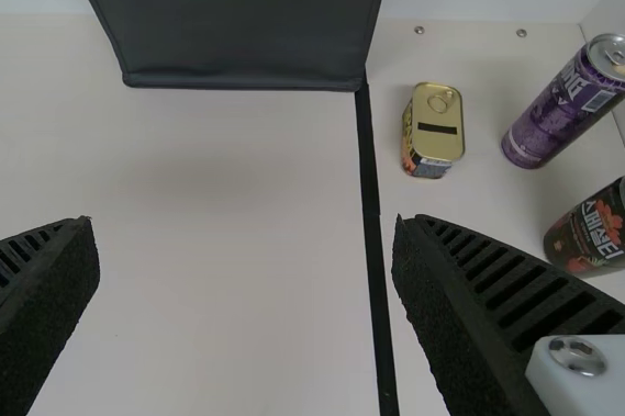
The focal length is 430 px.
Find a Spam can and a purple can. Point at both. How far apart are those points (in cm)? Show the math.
Spam can: pixel (433, 117), depth ≈ 47.0 cm
Purple can: pixel (589, 86), depth ≈ 37.9 cm
Offset across the image ≈ 10.7 cm
Depth offset = 47.0 − 37.9 = 9.1 cm
Distance = √(offset across the image² + depth offset²) = √(10.7² + 9.1²) = 14.0 cm
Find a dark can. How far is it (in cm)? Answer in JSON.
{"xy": [584, 242], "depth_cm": 39.1}
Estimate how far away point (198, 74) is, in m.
0.522
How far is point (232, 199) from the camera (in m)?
0.474
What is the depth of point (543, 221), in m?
0.471
